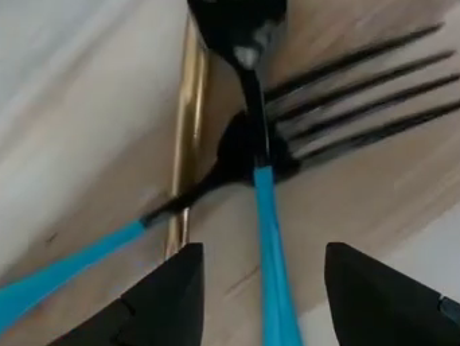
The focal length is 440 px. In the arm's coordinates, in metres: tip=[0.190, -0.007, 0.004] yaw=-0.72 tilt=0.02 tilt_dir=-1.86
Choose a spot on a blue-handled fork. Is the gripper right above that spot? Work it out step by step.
Blue-handled fork: at (271, 294)
Going straight down, the gripper lands at: (262, 242)
Error right in the picture ≈ 0.003 m
Error up in the picture ≈ -0.017 m
Picture right, in the arm's axes = (cos(yaw), sin(yaw)) = (cos(-0.72), sin(-0.72)) = (0.752, -0.659)
Picture up, in the arm's axes = (-sin(yaw), cos(yaw)) = (0.659, 0.752)
Move = error right × picture right + error up × picture up = 0.003 × (0.752, -0.659) + (-0.017) × (0.659, 0.752) = (-0.009, -0.015) m
New position = tip + move = (0.190, -0.007) + (-0.009, -0.015) = (0.181, -0.022) m
Distance to move = √((-0.009)² + (-0.015)²) = 0.017 m
Lined up (within 0.02 m)? 0.017 < 0.02, so yes
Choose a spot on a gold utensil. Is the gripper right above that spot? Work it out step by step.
Gold utensil: at (186, 116)
Going straight down, the gripper lands at: (262, 242)
Error right in the picture ≈ -0.020 m
Error up in the picture ≈ 0.035 m
Picture right, in the arm's axes = (cos(yaw), sin(yaw)) = (cos(-0.72), sin(-0.72)) = (0.752, -0.659)
Picture up, in the arm's axes = (-sin(yaw), cos(yaw)) = (0.659, 0.752)
Move = error right × picture right + error up × picture up = -0.020 × (0.752, -0.659) + 0.035 × (0.659, 0.752) = (0.008, 0.040) m
New position = tip + move = (0.190, -0.007) + (0.008, 0.040) = (0.198, 0.033) m
Distance to move = √(0.008² + 0.040²) = 0.041 m
Lined up (within 0.02 m)? 0.041 ≥ 0.02, so no
